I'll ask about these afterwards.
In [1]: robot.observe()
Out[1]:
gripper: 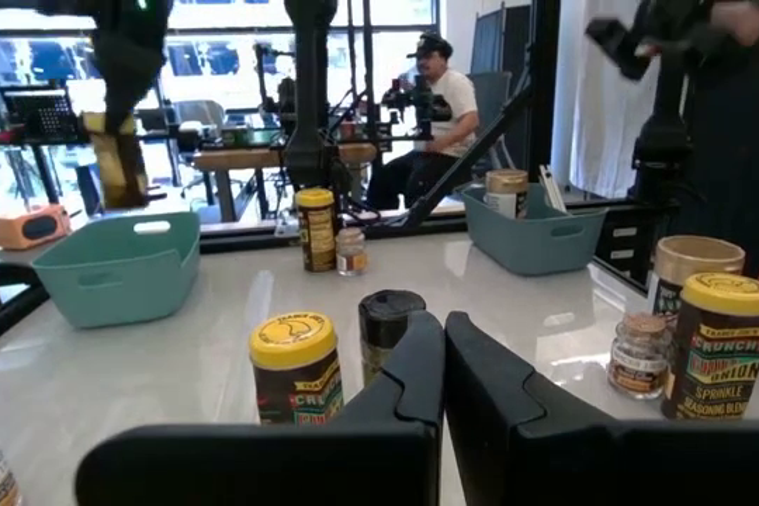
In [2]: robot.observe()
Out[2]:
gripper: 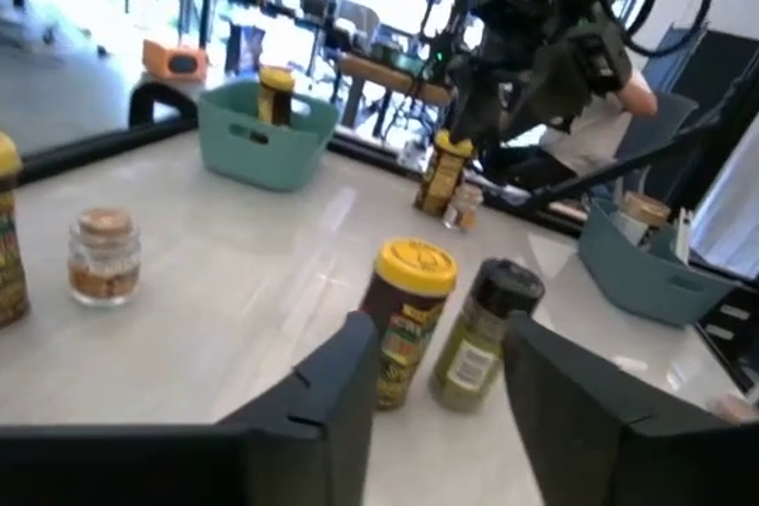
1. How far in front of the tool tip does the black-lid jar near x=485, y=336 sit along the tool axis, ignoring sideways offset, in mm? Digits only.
158
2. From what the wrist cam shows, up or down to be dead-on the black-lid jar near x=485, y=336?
down
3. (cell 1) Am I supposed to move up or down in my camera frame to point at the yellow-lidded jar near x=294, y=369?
down
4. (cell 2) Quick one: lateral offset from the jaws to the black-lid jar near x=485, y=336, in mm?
46 right
